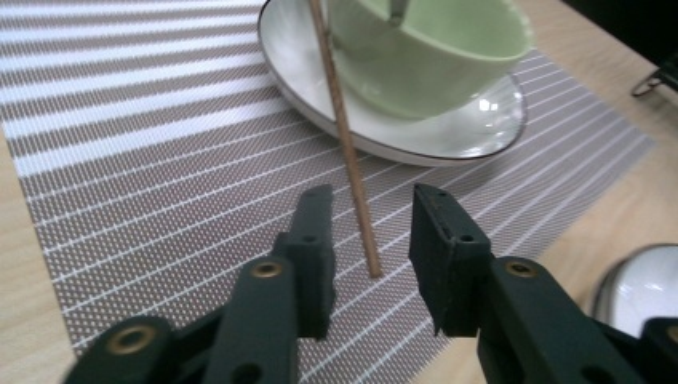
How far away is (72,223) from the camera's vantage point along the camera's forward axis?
13.8 centimetres

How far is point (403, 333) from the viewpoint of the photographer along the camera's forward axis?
15.0 centimetres

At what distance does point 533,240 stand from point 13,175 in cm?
26.1

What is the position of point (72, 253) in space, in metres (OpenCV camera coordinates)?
(-0.102, 0.024, 0.131)

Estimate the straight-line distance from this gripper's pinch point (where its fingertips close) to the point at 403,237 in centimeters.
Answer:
7.3

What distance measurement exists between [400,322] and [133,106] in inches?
6.73

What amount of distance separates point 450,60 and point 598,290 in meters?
0.121

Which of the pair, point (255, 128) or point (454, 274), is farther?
point (255, 128)

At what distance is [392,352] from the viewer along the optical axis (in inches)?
5.68

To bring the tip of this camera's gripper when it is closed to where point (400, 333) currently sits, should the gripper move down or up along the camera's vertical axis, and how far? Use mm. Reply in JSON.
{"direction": "down", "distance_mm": 54}

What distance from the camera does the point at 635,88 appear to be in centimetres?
38.4

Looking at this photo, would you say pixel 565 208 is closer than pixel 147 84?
No

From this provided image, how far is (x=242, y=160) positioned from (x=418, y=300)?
4.36 inches

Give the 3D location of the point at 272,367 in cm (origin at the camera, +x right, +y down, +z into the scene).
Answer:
(-0.9, 2.5, 4.8)

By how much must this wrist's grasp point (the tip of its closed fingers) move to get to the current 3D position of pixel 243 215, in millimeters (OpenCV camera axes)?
(-54, 3, 48)

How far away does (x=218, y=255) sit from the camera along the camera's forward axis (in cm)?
14.7

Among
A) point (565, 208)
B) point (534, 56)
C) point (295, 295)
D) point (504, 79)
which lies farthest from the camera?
point (534, 56)

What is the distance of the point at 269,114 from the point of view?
204mm

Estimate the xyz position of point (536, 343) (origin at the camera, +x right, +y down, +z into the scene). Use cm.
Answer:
(2.9, 2.2, 5.1)

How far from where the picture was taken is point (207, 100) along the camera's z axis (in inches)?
7.74

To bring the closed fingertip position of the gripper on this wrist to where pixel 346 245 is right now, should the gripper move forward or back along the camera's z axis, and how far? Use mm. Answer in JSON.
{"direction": "forward", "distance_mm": 54}

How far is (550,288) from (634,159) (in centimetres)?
32.6

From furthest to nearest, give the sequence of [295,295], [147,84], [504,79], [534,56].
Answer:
[534,56] → [504,79] → [147,84] → [295,295]

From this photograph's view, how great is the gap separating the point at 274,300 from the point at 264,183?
11.9cm

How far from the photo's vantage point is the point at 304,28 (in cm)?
24.5

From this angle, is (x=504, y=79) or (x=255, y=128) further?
(x=504, y=79)

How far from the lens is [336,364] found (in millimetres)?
135
